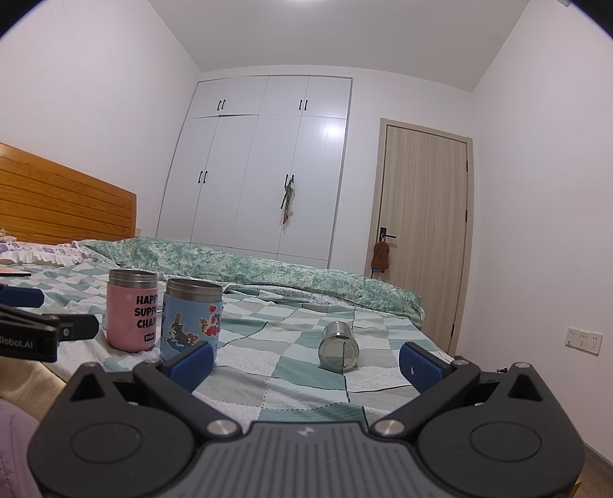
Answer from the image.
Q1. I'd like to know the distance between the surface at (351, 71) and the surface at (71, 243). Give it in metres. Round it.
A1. I'd say 2.80 m.

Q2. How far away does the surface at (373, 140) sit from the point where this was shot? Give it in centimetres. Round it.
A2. 230 cm.

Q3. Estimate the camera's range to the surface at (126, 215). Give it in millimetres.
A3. The camera is 1949 mm from the surface at (126, 215).

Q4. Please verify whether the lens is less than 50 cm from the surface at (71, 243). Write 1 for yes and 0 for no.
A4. 0

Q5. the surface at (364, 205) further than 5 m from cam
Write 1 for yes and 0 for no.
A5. 0

